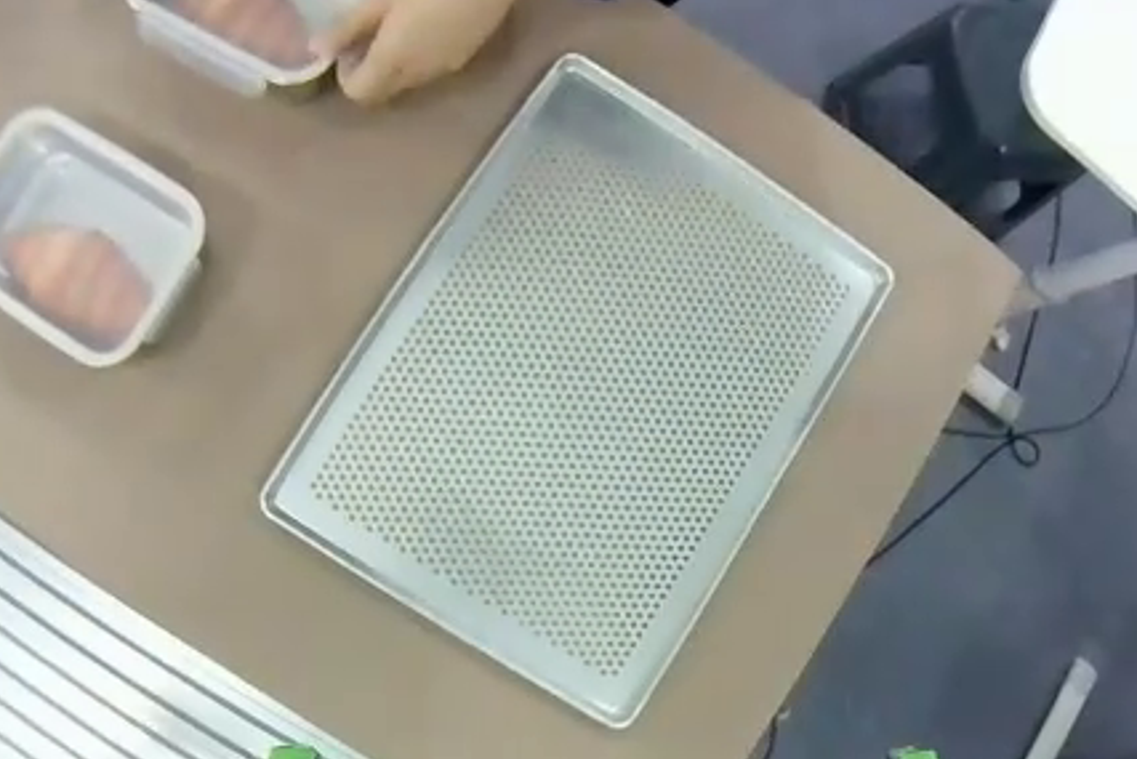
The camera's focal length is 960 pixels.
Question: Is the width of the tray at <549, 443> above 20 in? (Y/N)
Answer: N

